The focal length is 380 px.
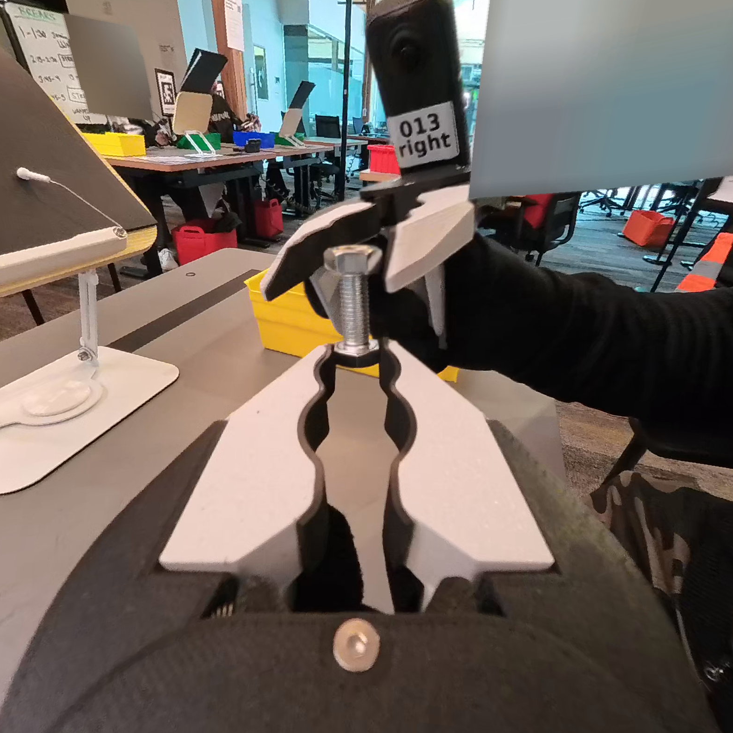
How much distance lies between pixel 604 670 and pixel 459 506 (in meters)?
0.030

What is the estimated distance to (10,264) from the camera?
0.304 metres

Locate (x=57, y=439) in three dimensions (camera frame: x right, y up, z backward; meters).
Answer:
(-0.317, -0.077, -0.374)

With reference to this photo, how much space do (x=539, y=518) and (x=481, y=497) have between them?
0.035ft

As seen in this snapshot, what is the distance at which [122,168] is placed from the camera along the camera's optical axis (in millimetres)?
2200

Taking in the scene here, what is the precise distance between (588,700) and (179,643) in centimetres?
5.1

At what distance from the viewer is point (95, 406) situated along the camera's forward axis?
42.1cm

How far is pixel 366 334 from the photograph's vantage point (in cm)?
13.3

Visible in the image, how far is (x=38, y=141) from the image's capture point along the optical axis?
0.392 m

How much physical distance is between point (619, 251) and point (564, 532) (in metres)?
4.810

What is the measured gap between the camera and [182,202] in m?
2.875

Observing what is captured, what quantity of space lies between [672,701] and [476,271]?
0.233 meters

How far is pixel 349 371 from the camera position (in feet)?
1.713

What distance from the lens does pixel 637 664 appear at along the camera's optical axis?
49 mm

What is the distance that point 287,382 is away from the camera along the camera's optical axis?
0.108 m

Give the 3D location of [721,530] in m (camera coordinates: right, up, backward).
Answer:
(0.255, -0.120, -0.269)

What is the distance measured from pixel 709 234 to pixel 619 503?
5.378 meters

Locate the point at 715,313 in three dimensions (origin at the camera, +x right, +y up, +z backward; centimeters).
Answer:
(26.6, 3.9, -29.5)
